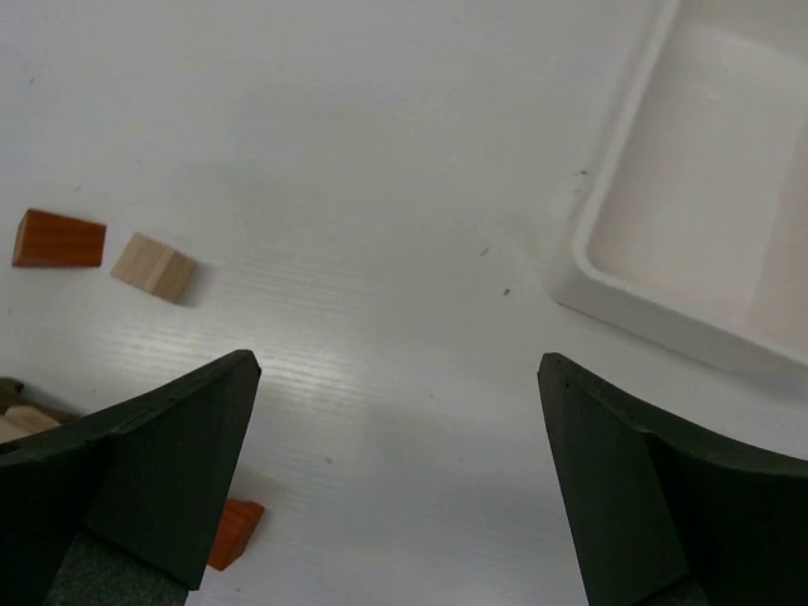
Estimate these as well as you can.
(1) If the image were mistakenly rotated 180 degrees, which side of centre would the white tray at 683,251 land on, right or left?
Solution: left
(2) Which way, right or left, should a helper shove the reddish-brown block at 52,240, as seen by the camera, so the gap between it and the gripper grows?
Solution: left
